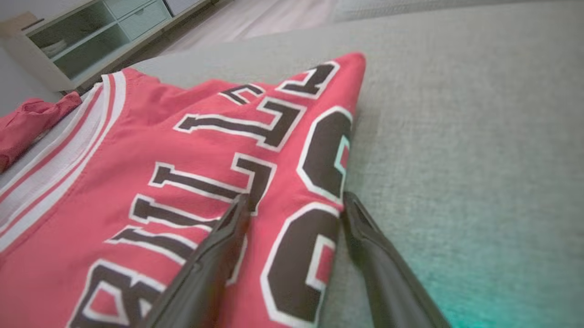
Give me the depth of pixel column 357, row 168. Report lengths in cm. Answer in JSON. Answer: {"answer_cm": 10.7}
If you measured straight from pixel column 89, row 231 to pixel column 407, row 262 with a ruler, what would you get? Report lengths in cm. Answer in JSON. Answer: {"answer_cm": 13.7}
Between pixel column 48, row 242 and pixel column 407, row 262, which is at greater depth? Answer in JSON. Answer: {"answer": "pixel column 48, row 242"}
